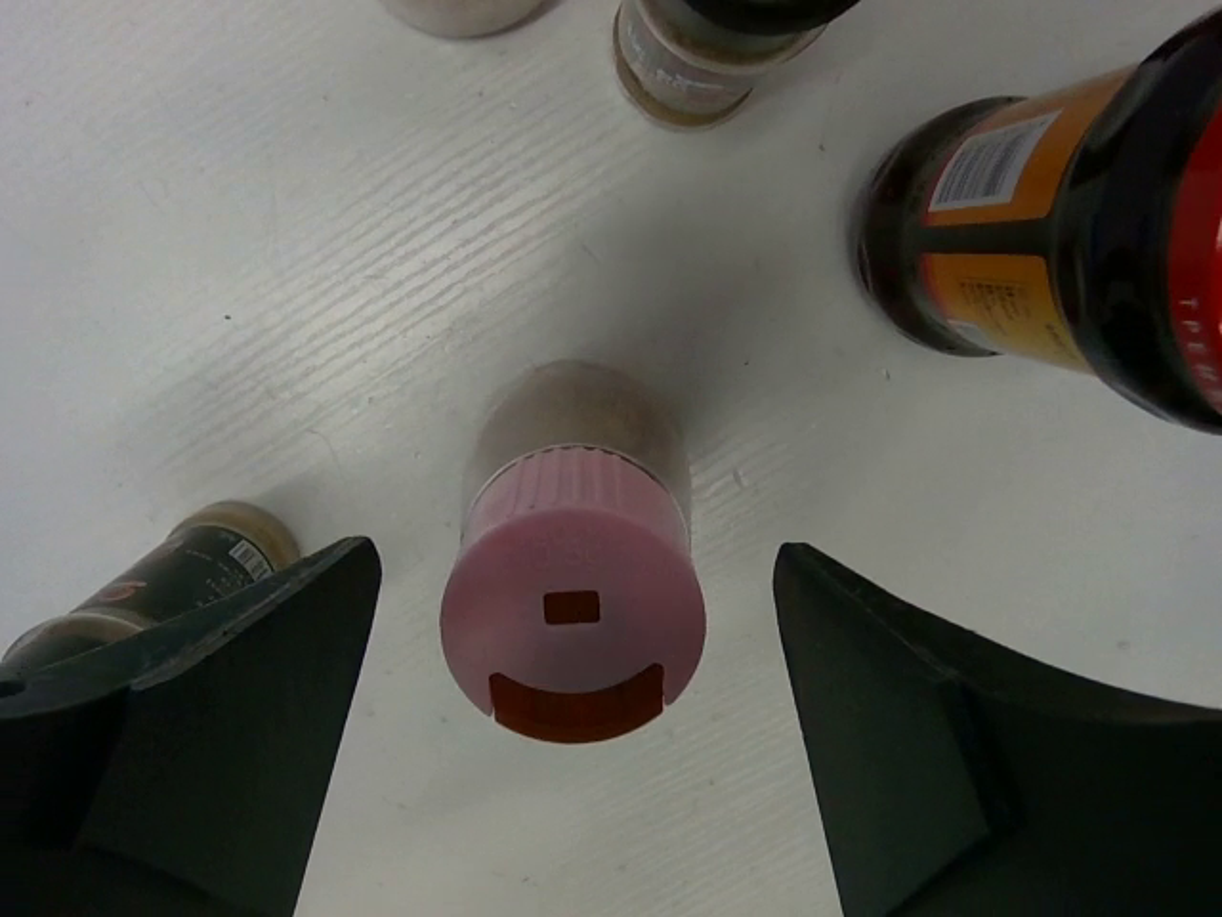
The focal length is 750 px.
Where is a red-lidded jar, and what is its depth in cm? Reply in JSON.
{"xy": [1070, 211], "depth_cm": 11.5}
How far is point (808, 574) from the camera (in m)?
0.128
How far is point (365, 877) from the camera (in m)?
0.271
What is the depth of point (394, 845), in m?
0.268
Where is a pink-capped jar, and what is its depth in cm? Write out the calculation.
Pixel: (573, 602)
Endpoints: (461, 552), (688, 552)
Size in the image = 688 - 461 = 227 px
Actual size ~ 3.8 cm
Depth = focal length * actual size / size in the image = 750 * 3.8 / 227 = 12.6 cm
